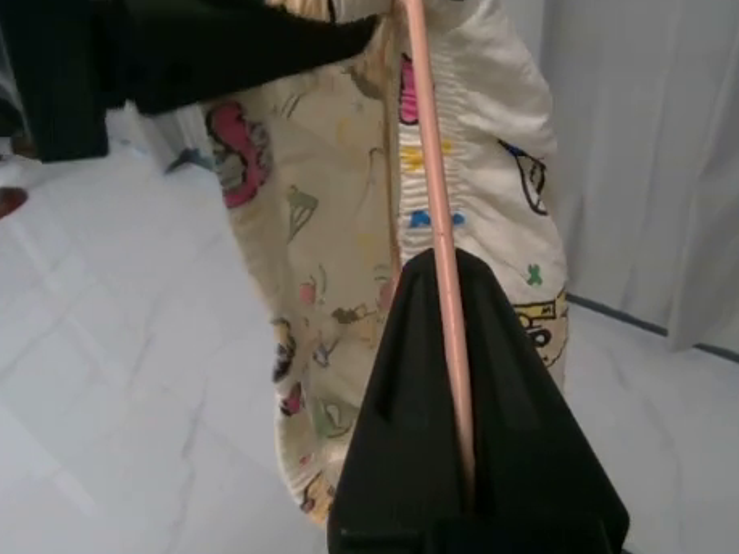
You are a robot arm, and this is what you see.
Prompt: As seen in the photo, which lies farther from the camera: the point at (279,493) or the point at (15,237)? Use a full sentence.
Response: Checking the point at (279,493) against the point at (15,237), the farther from the camera turns out to be the point at (15,237).

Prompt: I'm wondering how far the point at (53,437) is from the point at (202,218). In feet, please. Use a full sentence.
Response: A straight line from the point at (202,218) to the point at (53,437) would be 3.5 ft long.

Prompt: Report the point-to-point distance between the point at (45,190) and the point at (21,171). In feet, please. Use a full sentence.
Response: The point at (21,171) lies at a distance from the point at (45,190) of about 1.1 ft.

